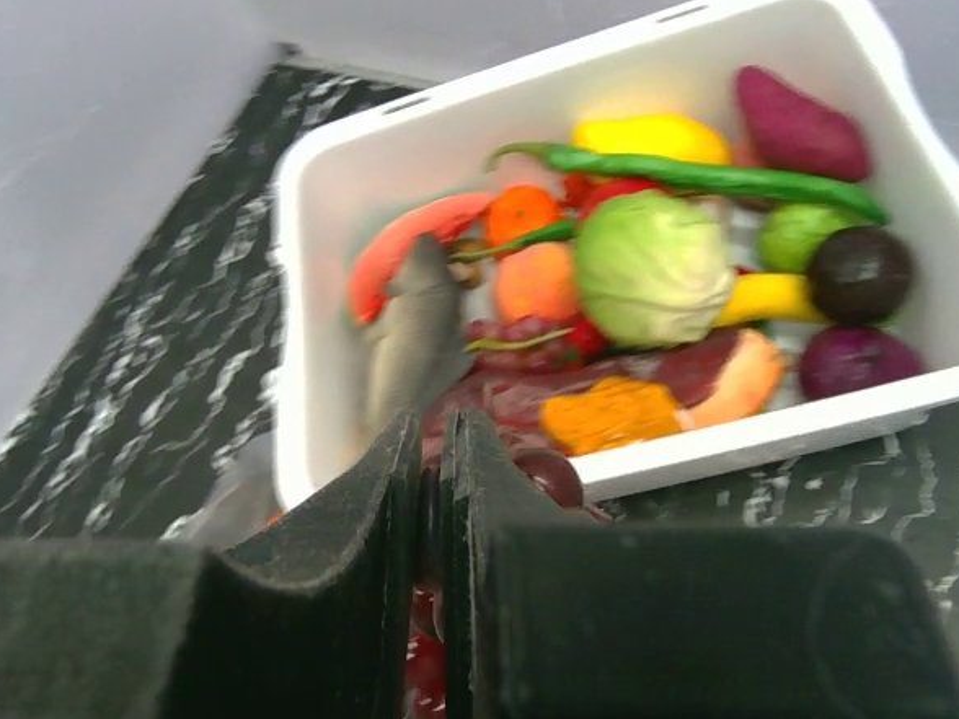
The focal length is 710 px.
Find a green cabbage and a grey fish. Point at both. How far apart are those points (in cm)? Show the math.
Green cabbage: pixel (653, 264), depth: about 40.2 cm
Grey fish: pixel (418, 366), depth: about 49.1 cm
Difference in the image plane: about 15.3 cm
Depth difference = 49.1 - 40.2 = 8.9 cm
Straight-line distance = sqrt(difference in the image plane^2 + depth difference^2) = sqrt(15.3^2 + 8.9^2) = 17.7 cm
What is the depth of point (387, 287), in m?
0.53
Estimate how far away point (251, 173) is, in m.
0.77
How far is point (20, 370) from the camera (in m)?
0.73
